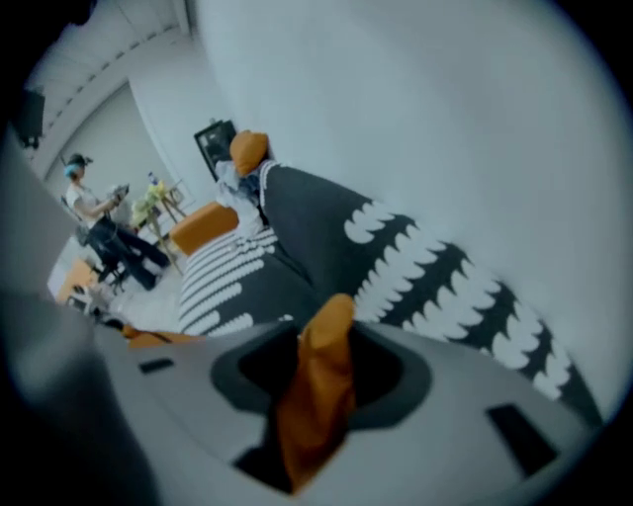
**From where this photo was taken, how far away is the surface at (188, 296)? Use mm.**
463 mm

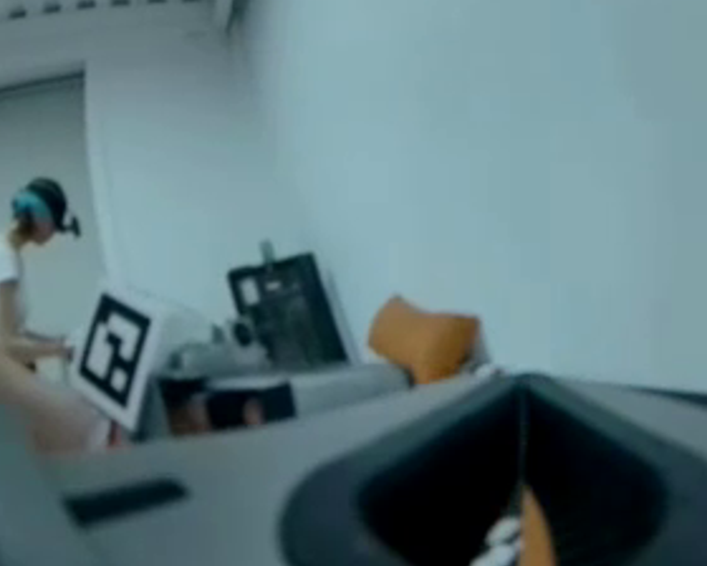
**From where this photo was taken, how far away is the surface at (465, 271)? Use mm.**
802 mm

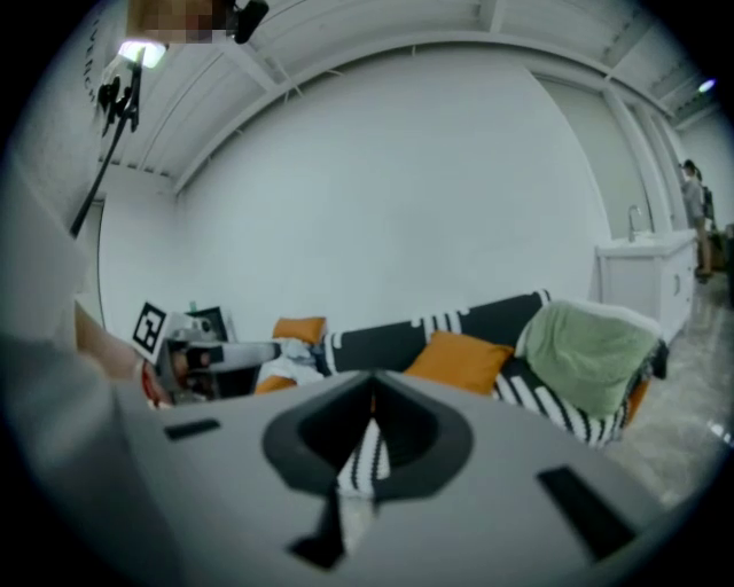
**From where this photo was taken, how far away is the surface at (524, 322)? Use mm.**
708 mm

